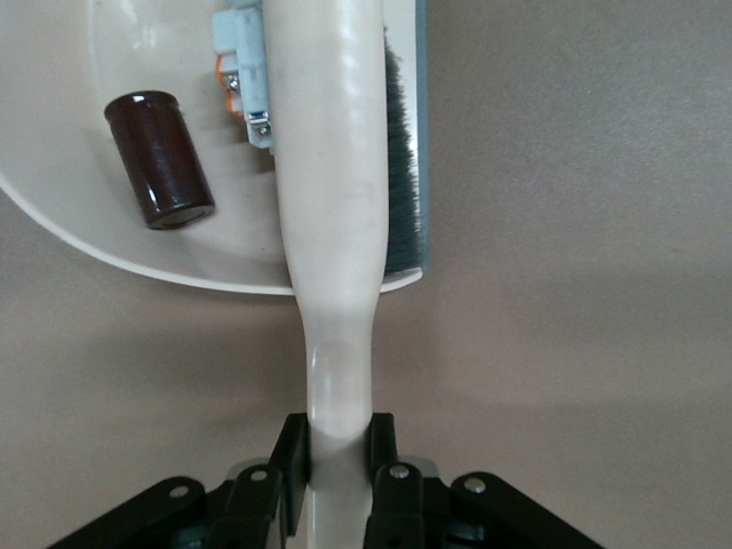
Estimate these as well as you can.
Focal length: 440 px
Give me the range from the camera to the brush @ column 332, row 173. 13.9 cm.
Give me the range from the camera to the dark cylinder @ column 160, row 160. 17.7 cm.
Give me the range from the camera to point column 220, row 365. 20.7 cm.
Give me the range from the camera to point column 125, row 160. 17.9 cm.
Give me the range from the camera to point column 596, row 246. 18.4 cm.
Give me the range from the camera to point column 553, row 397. 19.1 cm.
